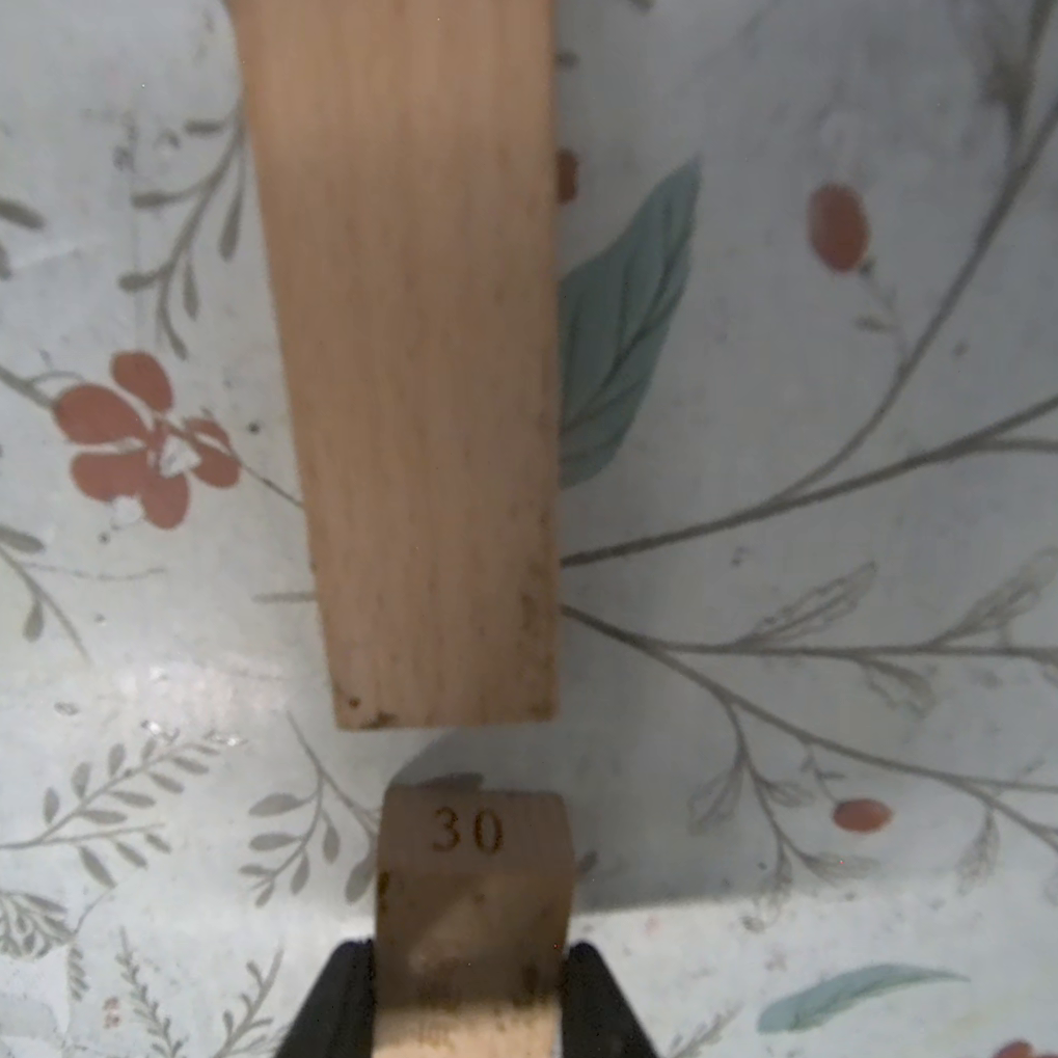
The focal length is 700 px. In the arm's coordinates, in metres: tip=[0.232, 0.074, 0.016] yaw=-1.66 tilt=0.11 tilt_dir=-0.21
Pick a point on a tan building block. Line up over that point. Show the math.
Tan building block: pixel (472, 868)
Where the gripper would land: (477, 984)
Offset right in the image ≈ -0.001 m
Offset up in the image ≈ 0.023 m
Image right, in the arm's axes = (cos(yaw), sin(yaw)) = (cos(-1.66), sin(-1.66)) = (-0.089, -0.996)
Image up, in the arm's axes = (-sin(yaw), cos(yaw)) = (0.996, -0.089)
Move = offset right × image right + offset up × image up = -0.001 × (-0.089, -0.996) + 0.023 × (0.996, -0.089) = (0.023, -0.001) m
Target = tip + move = (0.232, 0.074) + (0.023, -0.001) = (0.255, 0.073) m
Distance to move = √(0.023² + (-0.001)²) = 0.023 m
Already lined up (within 0.02 m)? 0.023 ≥ 0.02, so no
